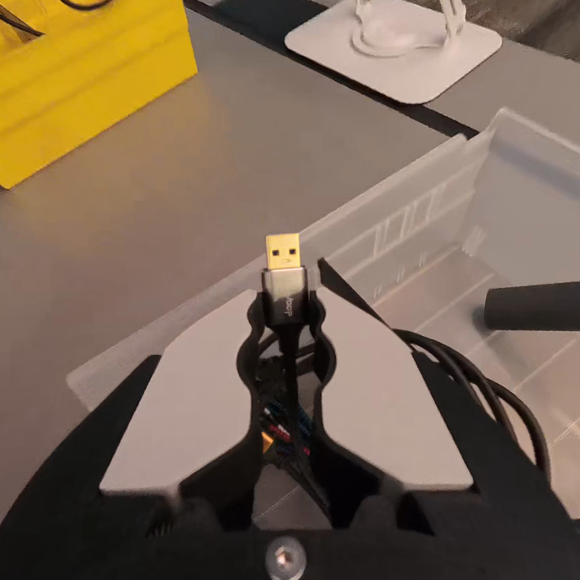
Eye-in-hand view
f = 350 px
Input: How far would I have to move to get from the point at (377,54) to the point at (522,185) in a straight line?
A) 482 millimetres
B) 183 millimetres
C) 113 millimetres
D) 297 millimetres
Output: D)
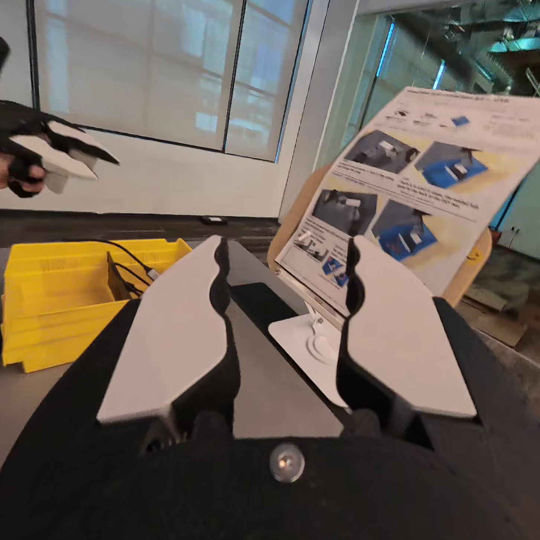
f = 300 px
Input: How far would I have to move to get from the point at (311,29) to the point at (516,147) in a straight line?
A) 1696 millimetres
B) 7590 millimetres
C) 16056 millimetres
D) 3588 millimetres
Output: D)
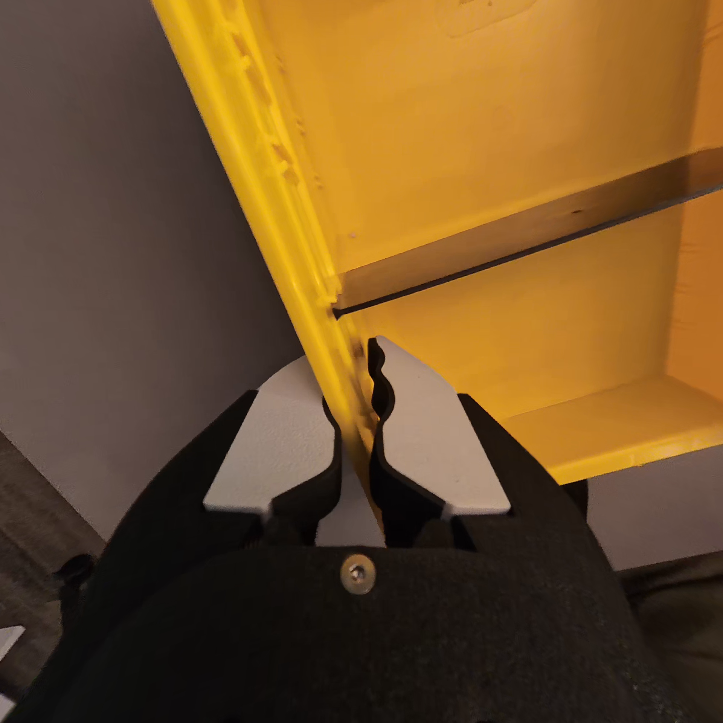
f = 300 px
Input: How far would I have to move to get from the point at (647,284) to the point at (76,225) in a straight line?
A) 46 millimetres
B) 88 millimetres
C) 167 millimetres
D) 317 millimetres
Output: D)
